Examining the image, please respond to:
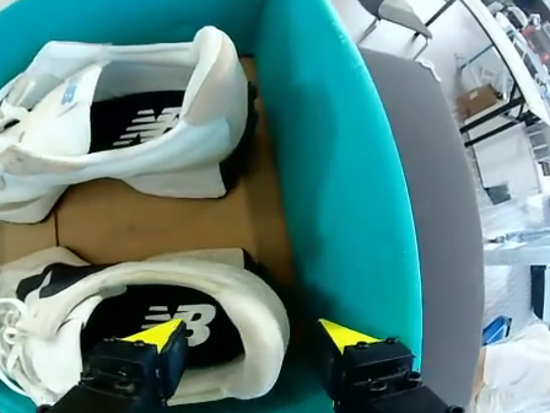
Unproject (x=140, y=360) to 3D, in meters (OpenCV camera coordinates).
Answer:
(-0.041, 0.048, 0.062)

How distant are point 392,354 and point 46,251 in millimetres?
255

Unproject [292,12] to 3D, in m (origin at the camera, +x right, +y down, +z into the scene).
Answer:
(0.015, -0.132, 0.140)

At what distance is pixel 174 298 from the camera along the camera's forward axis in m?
0.152

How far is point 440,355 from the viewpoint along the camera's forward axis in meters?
0.251

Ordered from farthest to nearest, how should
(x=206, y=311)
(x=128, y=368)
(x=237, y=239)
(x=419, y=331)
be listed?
(x=237, y=239) > (x=206, y=311) > (x=419, y=331) > (x=128, y=368)

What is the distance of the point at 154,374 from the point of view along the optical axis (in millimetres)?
65

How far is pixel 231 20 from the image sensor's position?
0.606 ft

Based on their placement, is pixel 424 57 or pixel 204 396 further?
pixel 424 57

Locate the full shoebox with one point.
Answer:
[333,146]

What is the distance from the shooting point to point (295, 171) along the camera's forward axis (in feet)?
0.624

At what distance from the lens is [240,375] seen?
0.315 ft

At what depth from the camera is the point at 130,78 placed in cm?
14.3

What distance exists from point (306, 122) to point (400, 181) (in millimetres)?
83

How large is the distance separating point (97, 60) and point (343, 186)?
0.161m

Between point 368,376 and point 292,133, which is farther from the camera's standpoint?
point 292,133

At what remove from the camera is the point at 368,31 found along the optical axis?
143.4cm

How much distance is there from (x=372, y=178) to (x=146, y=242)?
0.566 feet
